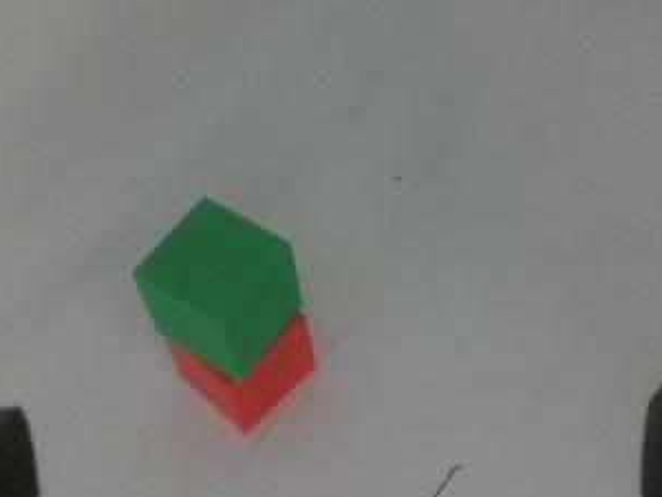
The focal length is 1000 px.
Query: How wide is the green cube from the gripper's point of view? Roughly is fine.
Result: approximately 6 centimeters
Query: In this picture, how far from the camera is the green cube? Roughly is fine.
Result: approximately 42 centimeters
